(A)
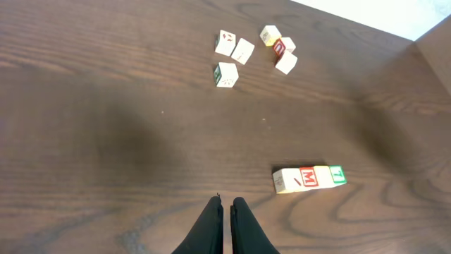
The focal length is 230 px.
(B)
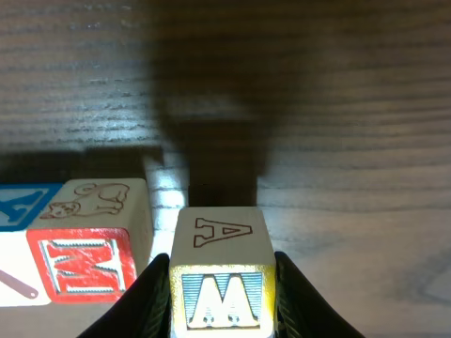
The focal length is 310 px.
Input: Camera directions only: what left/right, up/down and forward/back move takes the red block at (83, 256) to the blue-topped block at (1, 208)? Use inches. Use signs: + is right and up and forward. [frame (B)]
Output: (-1.2, 0.5, 0.3)
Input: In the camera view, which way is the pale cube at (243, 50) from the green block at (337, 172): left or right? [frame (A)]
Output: left
